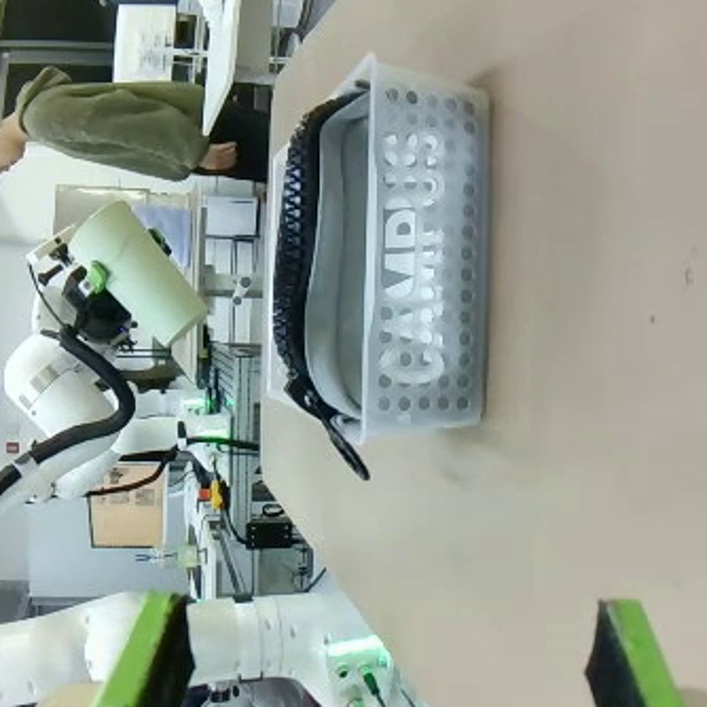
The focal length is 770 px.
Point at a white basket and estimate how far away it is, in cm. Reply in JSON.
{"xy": [407, 329], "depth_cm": 42.7}
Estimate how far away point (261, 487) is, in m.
2.302
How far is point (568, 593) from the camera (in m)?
0.341
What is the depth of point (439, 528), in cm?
49.2
